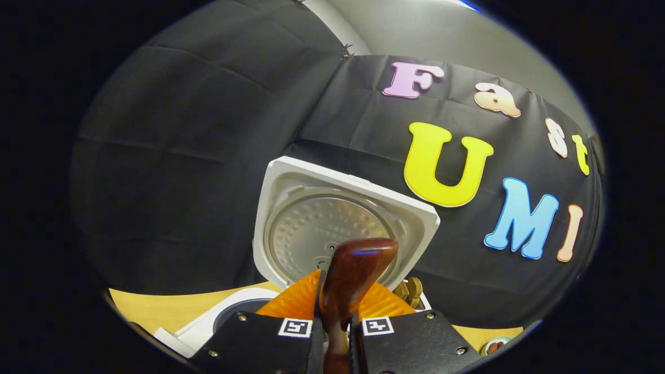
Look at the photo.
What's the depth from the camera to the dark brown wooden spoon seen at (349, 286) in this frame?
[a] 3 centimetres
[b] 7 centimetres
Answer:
b
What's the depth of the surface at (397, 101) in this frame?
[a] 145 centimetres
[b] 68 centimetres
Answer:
b
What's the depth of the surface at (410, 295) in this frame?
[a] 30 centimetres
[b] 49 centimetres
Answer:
a
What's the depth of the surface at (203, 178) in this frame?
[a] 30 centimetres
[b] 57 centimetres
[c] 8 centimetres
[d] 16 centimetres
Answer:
b
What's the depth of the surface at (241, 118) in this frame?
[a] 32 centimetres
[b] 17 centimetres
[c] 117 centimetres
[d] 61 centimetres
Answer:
d
